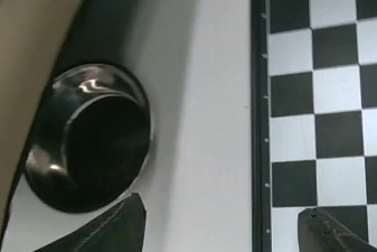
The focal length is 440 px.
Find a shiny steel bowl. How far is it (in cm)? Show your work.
Location: (88, 138)
Edge pixels: (64, 212), (117, 67)
Span in pixels = sqrt((117 - 64)**2 + (212 - 67)**2) = 154 px
Physical span ~ 14.1 cm
Depth = focal length * physical span / span in pixels = 440 * 14.1 / 154 = 40.3 cm
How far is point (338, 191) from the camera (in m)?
0.323
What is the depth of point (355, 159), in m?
0.323
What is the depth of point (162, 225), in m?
0.384
